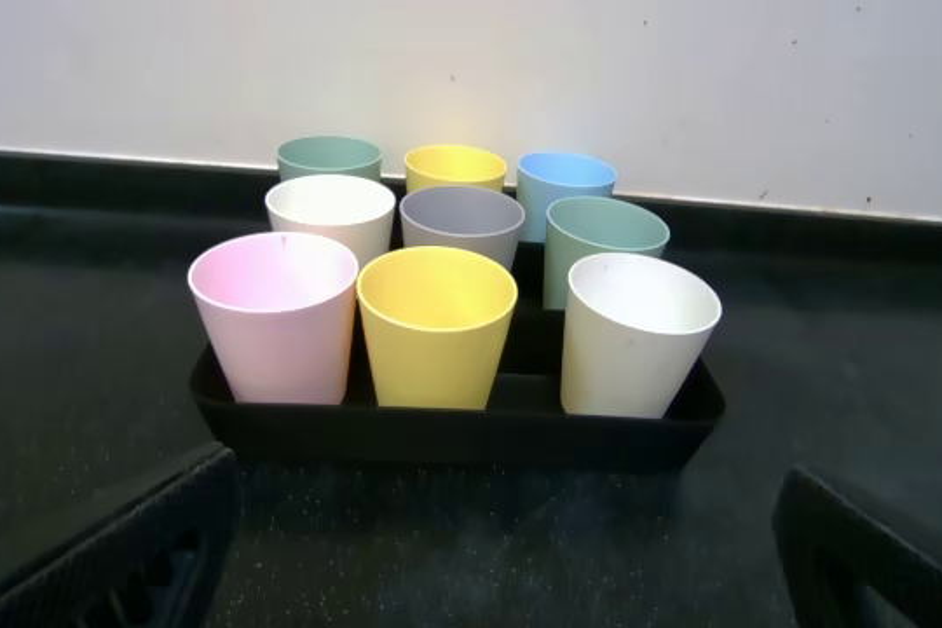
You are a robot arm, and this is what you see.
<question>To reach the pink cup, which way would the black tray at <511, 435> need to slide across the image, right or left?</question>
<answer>Left.</answer>
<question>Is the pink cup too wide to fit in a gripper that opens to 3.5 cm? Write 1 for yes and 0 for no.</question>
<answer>1</answer>
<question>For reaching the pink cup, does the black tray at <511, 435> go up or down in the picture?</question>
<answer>Up.</answer>
